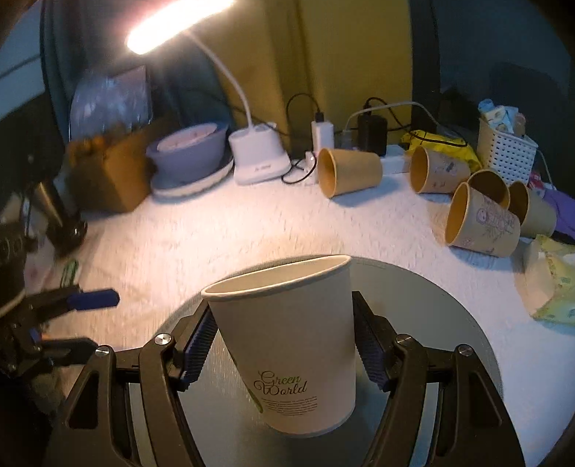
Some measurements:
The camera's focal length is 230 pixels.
[request] I'm trying to tell which is farther from the camera, the point at 109,210 or the white paper cup near 290,343.
[reply] point at 109,210
[request] From where this photo was taken, how far away is the point at 296,165 (millimeters)? No need to be exact. Number only.
[reply] 391
[request] So how far away from us is the round grey mat near 433,325 in this picture (millimeters)? No need to be exact. Number only.
[reply] 147
[request] Which is further off, the point at 411,240 or the point at 246,183?
[reply] point at 246,183
[request] How far is the round grey mat near 433,325 located from the white paper cup near 290,343 (millimeters)? No need to be exact. Number only.
[reply] 147
[request] Between the point at 109,306 and the point at 357,72, what's closest to the camera?
[reply] point at 109,306
[request] In three-dimensional space, how far apart are the point at 459,159 and the point at 296,165 (millimeters)? No need to be exact. Number only.
[reply] 279
